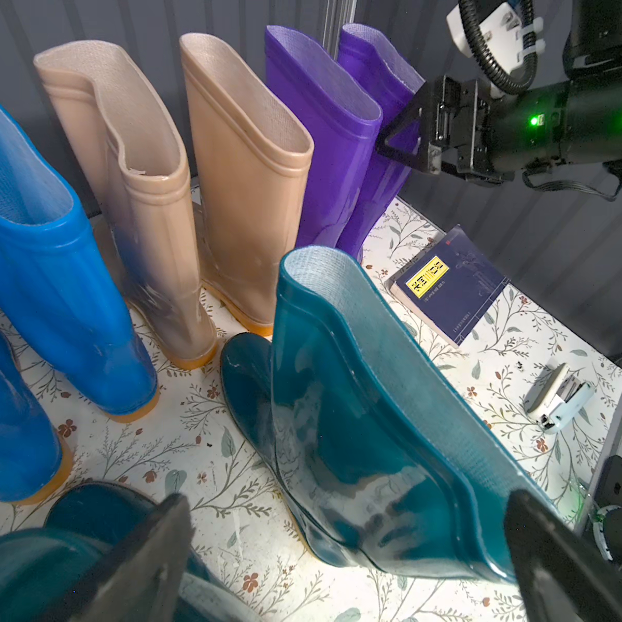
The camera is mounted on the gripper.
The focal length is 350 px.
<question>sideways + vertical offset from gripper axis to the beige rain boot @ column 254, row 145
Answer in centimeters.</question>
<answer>Shift 7 centimeters left and 7 centimeters up.</answer>
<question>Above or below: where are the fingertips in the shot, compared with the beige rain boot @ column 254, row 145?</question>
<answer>The fingertips appear below the beige rain boot @ column 254, row 145 in the shot.</answer>
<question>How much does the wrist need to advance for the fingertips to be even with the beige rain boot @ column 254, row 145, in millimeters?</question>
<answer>About 215 millimeters, forward only.</answer>
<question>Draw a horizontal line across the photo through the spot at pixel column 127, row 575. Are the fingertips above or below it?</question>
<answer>The fingertips appear above the spot at pixel column 127, row 575 in the photo.</answer>
